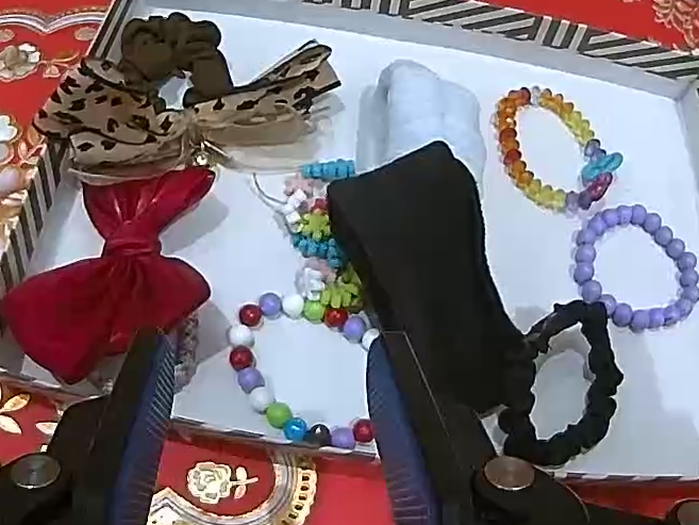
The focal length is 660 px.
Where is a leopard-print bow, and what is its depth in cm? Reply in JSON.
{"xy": [117, 131], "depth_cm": 27.2}
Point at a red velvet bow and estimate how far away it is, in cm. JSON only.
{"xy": [76, 314], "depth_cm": 23.7}
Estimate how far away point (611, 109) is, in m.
0.327
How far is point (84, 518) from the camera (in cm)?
7.5
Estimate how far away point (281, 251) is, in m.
0.285
